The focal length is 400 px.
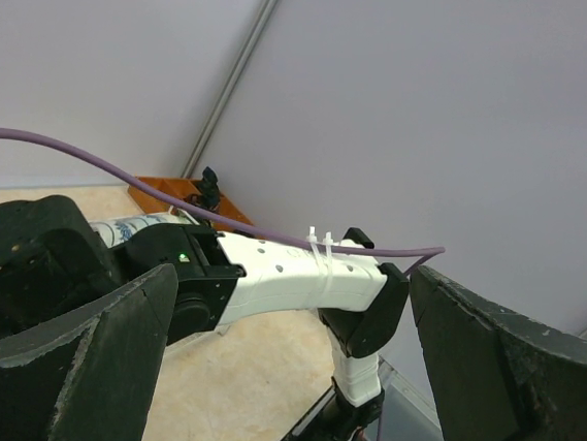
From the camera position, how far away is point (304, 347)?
0.887 meters

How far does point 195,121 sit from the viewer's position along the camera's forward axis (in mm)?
1133

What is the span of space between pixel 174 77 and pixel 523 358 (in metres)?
1.035

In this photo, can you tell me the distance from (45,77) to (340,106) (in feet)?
2.056

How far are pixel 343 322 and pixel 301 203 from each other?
2.111ft

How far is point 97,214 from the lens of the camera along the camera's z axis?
887 millimetres

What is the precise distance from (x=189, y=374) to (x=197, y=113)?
0.720 m

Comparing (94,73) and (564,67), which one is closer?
(564,67)

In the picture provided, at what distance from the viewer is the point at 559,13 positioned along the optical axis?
2.439 ft

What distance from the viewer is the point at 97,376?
9.0 cm

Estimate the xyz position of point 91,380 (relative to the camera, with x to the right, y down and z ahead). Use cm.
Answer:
(-4.5, 3.5, 8.8)

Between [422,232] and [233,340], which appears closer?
[233,340]

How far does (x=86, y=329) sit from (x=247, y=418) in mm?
647

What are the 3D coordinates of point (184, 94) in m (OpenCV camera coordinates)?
(-0.282, -0.324, 1.037)

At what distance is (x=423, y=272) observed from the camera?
137 mm

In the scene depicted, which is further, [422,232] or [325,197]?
[325,197]

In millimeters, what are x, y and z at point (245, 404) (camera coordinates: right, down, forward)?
(-83, 312, 679)

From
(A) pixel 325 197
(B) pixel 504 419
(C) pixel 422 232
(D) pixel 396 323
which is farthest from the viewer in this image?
(A) pixel 325 197

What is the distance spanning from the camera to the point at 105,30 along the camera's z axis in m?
0.777

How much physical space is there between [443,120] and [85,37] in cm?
73.7

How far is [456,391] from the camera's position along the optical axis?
0.352 ft

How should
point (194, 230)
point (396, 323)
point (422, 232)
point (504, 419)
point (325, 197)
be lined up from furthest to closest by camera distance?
1. point (325, 197)
2. point (422, 232)
3. point (396, 323)
4. point (194, 230)
5. point (504, 419)

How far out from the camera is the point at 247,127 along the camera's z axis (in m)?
1.130
